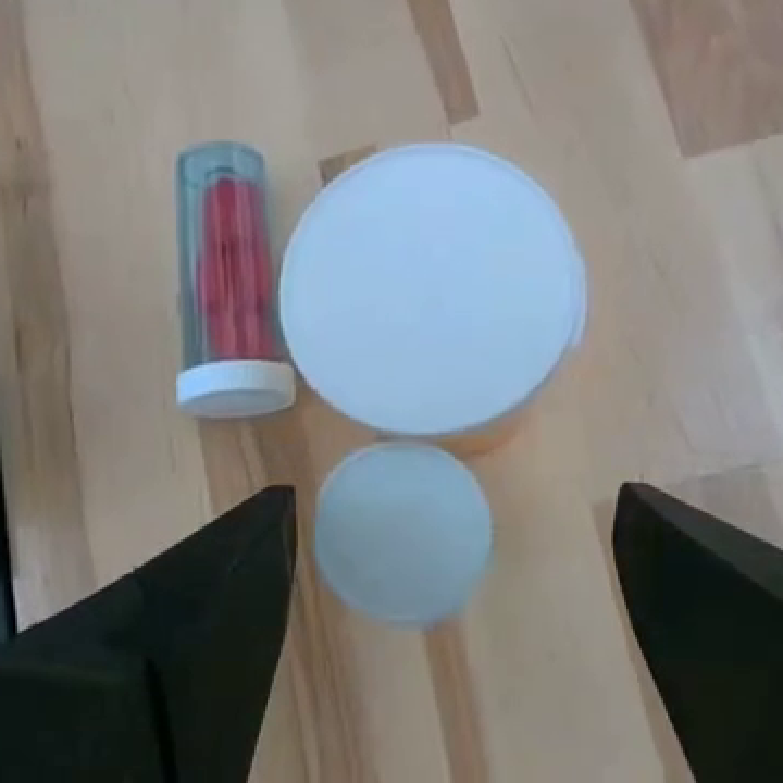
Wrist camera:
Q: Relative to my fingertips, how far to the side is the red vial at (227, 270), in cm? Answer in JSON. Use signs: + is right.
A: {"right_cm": -4.9}
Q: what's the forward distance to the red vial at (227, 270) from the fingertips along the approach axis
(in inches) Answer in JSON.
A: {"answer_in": 2.7}
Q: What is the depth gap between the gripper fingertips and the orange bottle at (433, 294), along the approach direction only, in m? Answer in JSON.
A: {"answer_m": 0.007}
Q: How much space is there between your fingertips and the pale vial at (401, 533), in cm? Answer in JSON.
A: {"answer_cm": 1.0}
